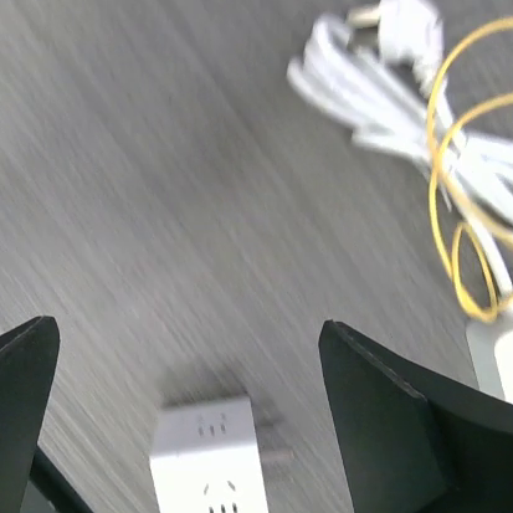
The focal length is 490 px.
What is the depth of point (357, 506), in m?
0.114
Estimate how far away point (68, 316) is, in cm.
29.7
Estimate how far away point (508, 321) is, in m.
0.281
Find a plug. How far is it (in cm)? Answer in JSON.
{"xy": [206, 467], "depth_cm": 25.5}
